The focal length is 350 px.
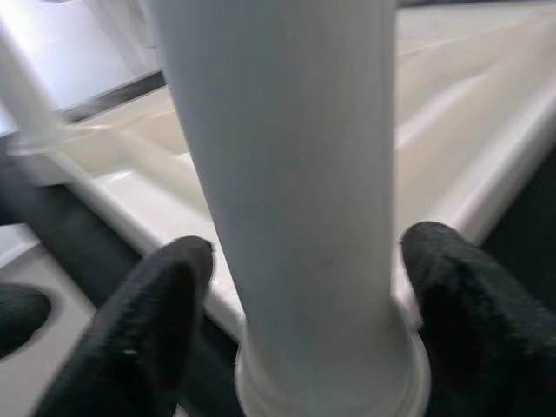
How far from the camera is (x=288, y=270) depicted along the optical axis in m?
0.075

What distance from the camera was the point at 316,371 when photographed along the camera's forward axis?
86mm

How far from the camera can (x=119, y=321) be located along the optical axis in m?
0.062

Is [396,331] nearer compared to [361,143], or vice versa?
[361,143]

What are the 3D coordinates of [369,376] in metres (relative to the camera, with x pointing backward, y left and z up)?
(-0.086, -0.022, -0.042)

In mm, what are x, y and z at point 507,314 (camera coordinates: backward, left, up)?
(-61, -39, -19)

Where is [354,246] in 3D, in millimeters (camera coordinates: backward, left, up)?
(-74, -16, -8)

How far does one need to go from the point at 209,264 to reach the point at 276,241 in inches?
0.82

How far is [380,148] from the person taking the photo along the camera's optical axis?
0.223ft

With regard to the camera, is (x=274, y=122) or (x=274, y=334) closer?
(x=274, y=122)

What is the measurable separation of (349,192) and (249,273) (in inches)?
1.23

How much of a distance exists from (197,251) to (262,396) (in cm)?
4.4

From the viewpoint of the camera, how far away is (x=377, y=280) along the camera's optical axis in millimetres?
81

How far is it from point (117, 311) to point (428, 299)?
0.063m

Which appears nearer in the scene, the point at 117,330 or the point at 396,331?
the point at 117,330

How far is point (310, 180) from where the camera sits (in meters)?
0.064

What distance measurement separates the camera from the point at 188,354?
0.078 m

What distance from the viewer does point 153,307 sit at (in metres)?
0.066

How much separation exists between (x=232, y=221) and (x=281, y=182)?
0.017 m

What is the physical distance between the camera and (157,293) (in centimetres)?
6.9

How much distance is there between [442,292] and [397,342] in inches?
0.88
